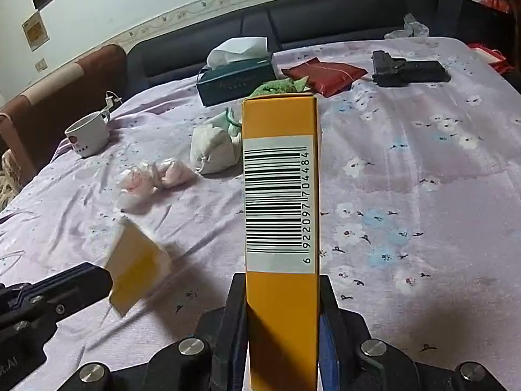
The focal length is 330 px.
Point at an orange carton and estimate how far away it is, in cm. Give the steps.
Position in the image: (278, 124)
Opposite edges: (246, 249), (318, 249)
Size in the image = 318 − 246 = 72 px
True size ≈ 2.2 cm
Depth = focal length × true size ÷ size in the image = 330 × 2.2 ÷ 72 = 10.1 cm
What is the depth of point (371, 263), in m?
0.221
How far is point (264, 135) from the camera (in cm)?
10.2
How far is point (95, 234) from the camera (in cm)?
34.0
